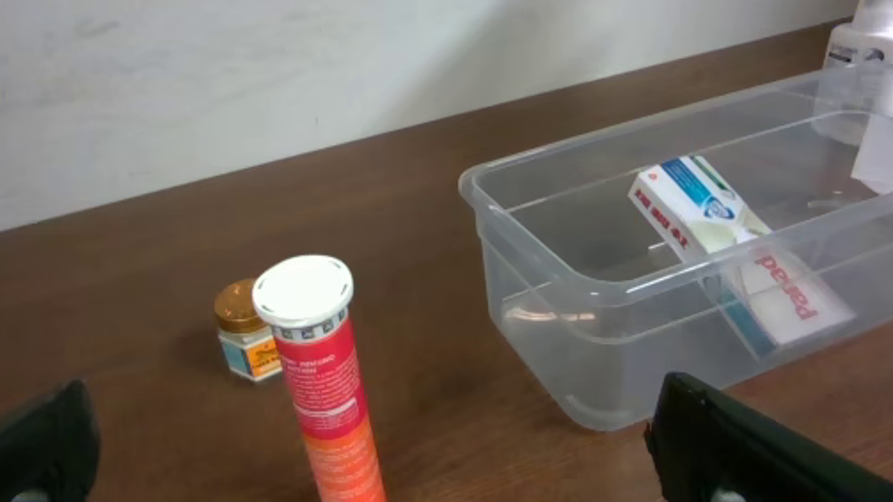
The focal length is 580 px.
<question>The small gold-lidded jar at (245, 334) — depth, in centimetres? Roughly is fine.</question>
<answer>Depth: 33 cm.</answer>
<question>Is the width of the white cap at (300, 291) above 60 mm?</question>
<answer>No</answer>
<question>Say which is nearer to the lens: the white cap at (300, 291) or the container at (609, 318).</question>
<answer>the white cap</answer>
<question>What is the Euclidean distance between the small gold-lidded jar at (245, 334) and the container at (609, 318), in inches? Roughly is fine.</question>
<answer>Straight line: 8 in.</answer>
